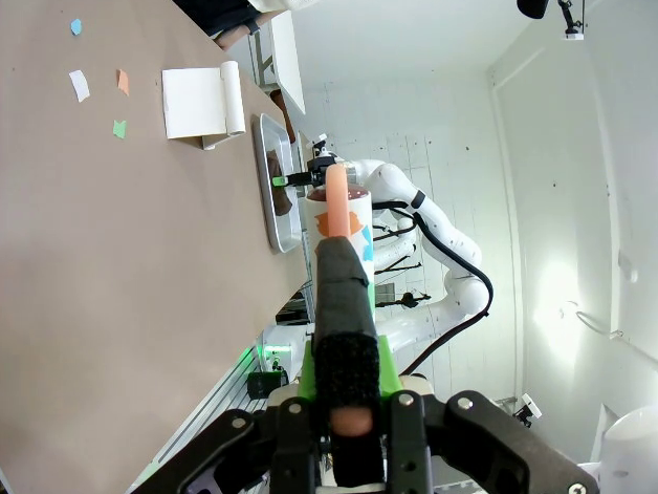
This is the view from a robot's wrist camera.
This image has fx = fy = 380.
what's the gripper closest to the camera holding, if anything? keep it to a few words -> a long orange-pink stick
dist the table @ x=102, y=266 to the scraps @ x=119, y=129, in cm? Just the number. -> 15.4
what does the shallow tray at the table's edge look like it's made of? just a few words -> shiny silver metal
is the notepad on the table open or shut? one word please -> open
Which sits closer to the camera, the surface at x=282, y=465 or the scraps @ x=119, y=129, in this frame? -> surface at x=282, y=465
